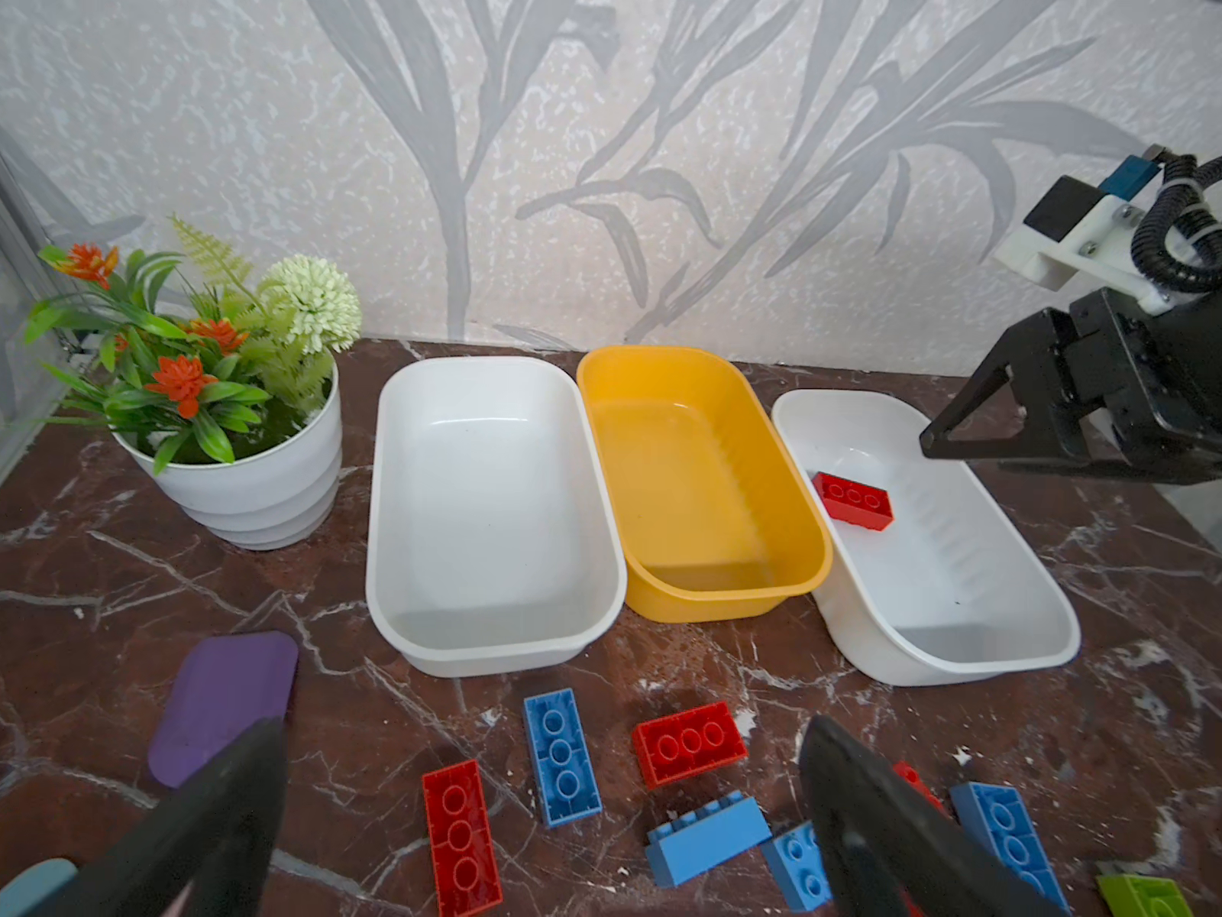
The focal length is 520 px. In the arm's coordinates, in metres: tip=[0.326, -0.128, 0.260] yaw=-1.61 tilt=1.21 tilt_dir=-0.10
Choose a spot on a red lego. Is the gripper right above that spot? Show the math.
Red lego: pixel (465, 870)
Where the gripper would land: (465, 889)
Gap right in the image ~ 0.000 m
Gap up in the image ~ 0.008 m
Image right, in the arm's axes = (cos(yaw), sin(yaw)) = (cos(-1.61), sin(-1.61)) = (-0.039, -0.999)
Image up, in the arm's axes = (-sin(yaw), cos(yaw)) = (0.999, -0.039)
Move = gap right * image right + gap up * image up = 0.000 * (-0.039, -0.999) + 0.008 * (0.999, -0.039) = (0.008, 0.000) m
Target = tip + move = (0.326, -0.128) + (0.008, 0.000) = (0.334, -0.128) m
Length of the move = sqrt(0.008**2 + 0.000**2) = 0.008 m
Lined up (within 0.02 m)? 0.008 < 0.02, so yes
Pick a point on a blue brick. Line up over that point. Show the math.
Blue brick: pixel (690, 845)
Where the gripper would land: (465, 889)
Gap right in the image ~ 0.118 m
Gap up in the image ~ 0.018 m
Image right, in the arm's axes = (cos(yaw), sin(yaw)) = (cos(-1.61), sin(-1.61)) = (-0.039, -0.999)
Image up, in the arm's axes = (-sin(yaw), cos(yaw)) = (0.999, -0.039)
Move = gap right * image right + gap up * image up = 0.118 * (-0.039, -0.999) + 0.018 * (0.999, -0.039) = (0.013, -0.119) m
Target = tip + move = (0.326, -0.128) + (0.013, -0.119) = (0.339, -0.247) m
Length of the move = sqrt(0.013**2 + (-0.119)**2) = 0.120 m
Lined up before the move (within 0.02 m)? 0.120 >= 0.02, so no
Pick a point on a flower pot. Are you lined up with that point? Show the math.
Flower pot: pixel (262, 501)
Where the gripper would land: (465, 889)
Gap right in the image ~ -0.147 m
Gap up in the image ~ 0.176 m
Image right, in the arm's axes = (cos(yaw), sin(yaw)) = (cos(-1.61), sin(-1.61)) = (-0.039, -0.999)
Image up, in the arm's axes = (-sin(yaw), cos(yaw)) = (0.999, -0.039)
Move = gap right * image right + gap up * image up = -0.147 * (-0.039, -0.999) + 0.176 * (0.999, -0.039) = (0.182, 0.140) m
Target = tip + move = (0.326, -0.128) + (0.182, 0.140) = (0.508, 0.012) m
Length of the move = sqrt(0.182**2 + 0.140**2) = 0.230 m
Lined up (within 0.02 m)? 0.230 >= 0.02, so no
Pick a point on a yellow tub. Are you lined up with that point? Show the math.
Yellow tub: pixel (725, 539)
Where the gripper would land: (465, 889)
Gap right in the image ~ 0.201 m
Gap up in the image ~ 0.222 m
Image right, in the arm's axes = (cos(yaw), sin(yaw)) = (cos(-1.61), sin(-1.61)) = (-0.039, -0.999)
Image up, in the arm's axes = (-sin(yaw), cos(yaw)) = (0.999, -0.039)
Move = gap right * image right + gap up * image up = 0.201 * (-0.039, -0.999) + 0.222 * (0.999, -0.039) = (0.214, -0.209) m
Target = tip + move = (0.326, -0.128) + (0.214, -0.209) = (0.540, -0.337) m
Length of the move = sqrt(0.214**2 + (-0.209)**2) = 0.299 m
Lined up (within 0.02 m)? 0.299 >= 0.02, so no
